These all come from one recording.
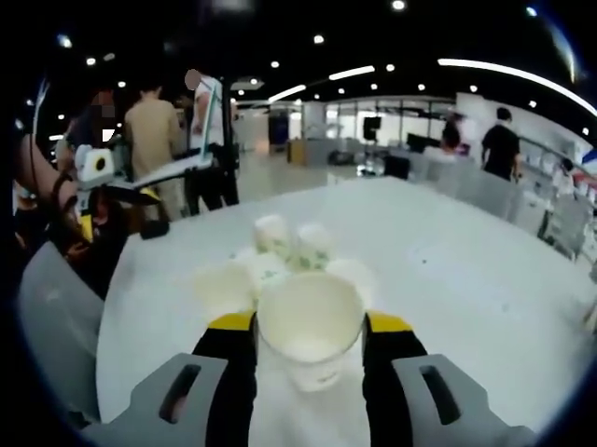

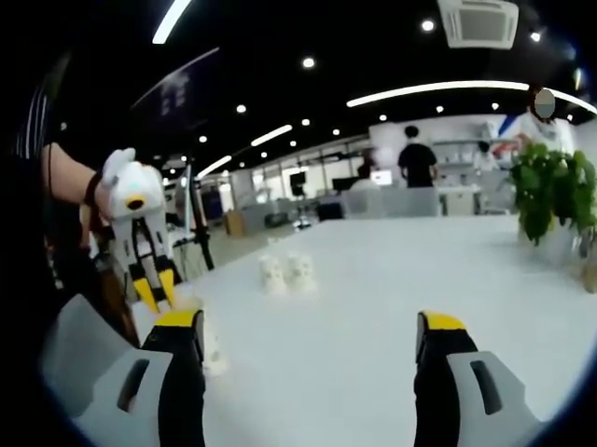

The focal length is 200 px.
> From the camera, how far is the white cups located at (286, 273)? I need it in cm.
About 47.5 centimetres.
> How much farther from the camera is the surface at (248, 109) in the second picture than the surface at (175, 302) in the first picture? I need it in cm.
308.1 centimetres.
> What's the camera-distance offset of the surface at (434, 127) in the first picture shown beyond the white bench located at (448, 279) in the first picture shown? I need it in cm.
About 347.4 centimetres.
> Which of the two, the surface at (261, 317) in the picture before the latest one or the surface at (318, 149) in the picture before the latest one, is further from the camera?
The surface at (318, 149) in the picture before the latest one.
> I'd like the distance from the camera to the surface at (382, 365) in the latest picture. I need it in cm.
About 19.8 centimetres.
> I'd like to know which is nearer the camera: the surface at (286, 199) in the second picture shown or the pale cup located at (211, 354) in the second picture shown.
The pale cup located at (211, 354) in the second picture shown.
